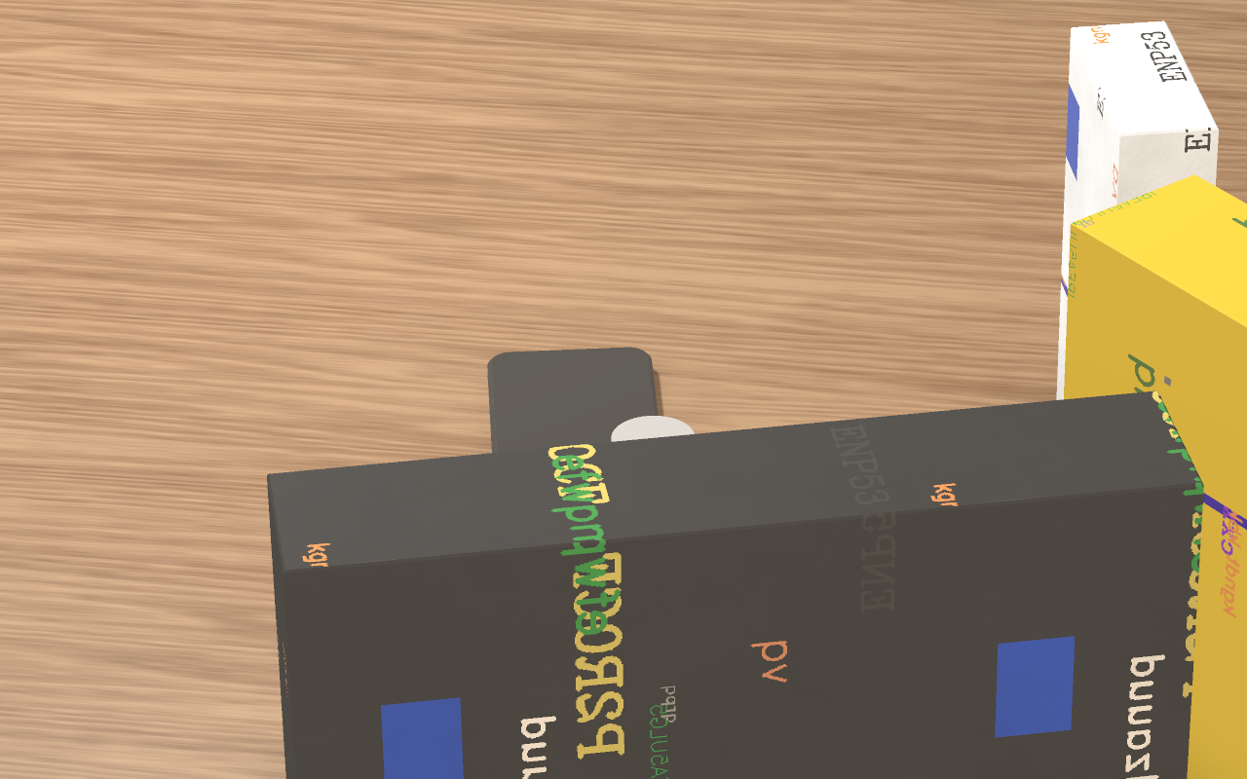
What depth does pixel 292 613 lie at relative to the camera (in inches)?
57.56

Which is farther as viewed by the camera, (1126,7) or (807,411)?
(1126,7)

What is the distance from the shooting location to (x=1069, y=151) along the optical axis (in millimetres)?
1854

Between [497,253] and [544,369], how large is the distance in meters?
0.115

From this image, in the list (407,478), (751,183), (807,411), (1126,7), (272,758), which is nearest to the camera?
(407,478)

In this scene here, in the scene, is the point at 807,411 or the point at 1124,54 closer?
the point at 1124,54

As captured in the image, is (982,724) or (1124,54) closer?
(982,724)

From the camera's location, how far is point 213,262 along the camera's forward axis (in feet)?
6.714

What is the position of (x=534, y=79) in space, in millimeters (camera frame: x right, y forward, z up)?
(-41, 2190, 144)

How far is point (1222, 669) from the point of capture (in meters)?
1.649

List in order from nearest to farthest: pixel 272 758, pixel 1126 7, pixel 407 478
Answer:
pixel 407 478
pixel 272 758
pixel 1126 7

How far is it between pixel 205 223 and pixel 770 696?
0.639m

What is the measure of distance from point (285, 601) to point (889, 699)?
201 mm

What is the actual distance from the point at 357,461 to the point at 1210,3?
55.9 centimetres

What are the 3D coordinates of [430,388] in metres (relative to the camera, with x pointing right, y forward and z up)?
(-0.080, 1.954, 0.001)

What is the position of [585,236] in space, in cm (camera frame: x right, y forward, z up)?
(-1.7, 206.2, 6.7)

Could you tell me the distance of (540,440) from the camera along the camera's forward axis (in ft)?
6.238

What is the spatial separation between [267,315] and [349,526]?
541 millimetres

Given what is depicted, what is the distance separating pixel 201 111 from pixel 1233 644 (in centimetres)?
70.1

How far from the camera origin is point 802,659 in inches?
59.07

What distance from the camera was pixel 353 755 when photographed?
149.3cm

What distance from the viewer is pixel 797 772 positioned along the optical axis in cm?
152.3

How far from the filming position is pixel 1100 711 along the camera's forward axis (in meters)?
1.529
